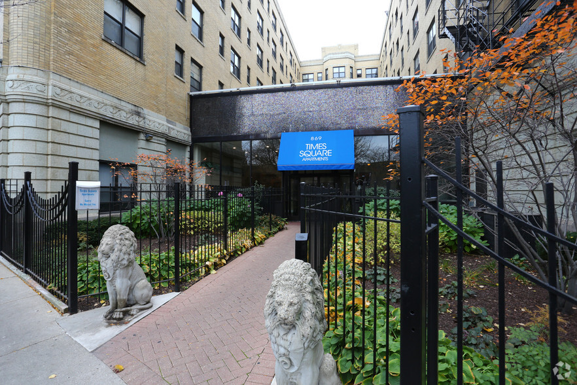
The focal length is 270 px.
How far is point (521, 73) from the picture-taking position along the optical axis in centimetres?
429

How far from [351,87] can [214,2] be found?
11.0 m

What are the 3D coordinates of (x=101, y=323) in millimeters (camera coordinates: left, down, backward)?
(2419, 1699, -3527)

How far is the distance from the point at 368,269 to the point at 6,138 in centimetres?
1064

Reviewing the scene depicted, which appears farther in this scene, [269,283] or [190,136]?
[190,136]

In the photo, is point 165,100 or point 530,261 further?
point 165,100

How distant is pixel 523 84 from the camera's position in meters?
3.94

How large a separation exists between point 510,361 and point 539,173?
9.54ft

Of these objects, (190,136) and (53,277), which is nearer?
(53,277)

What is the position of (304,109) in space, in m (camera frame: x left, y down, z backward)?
(-0.76, -3.94, -12.95)

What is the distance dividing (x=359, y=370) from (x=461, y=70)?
843cm

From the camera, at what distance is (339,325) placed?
2955 mm

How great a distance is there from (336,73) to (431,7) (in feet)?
99.7

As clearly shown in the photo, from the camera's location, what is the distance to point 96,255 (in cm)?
626

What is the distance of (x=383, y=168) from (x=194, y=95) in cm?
1035

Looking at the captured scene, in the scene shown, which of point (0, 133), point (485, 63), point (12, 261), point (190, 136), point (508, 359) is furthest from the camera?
point (190, 136)

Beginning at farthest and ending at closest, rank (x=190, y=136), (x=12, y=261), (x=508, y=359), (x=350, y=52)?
(x=350, y=52)
(x=190, y=136)
(x=12, y=261)
(x=508, y=359)

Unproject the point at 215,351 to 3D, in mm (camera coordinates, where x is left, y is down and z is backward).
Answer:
(794, 1733, -2963)

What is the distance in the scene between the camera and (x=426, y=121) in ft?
18.7

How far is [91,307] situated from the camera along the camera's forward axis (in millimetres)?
4117

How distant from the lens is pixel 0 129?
821 centimetres

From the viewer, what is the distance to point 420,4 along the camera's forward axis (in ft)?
55.1

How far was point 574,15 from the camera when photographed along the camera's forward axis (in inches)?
126
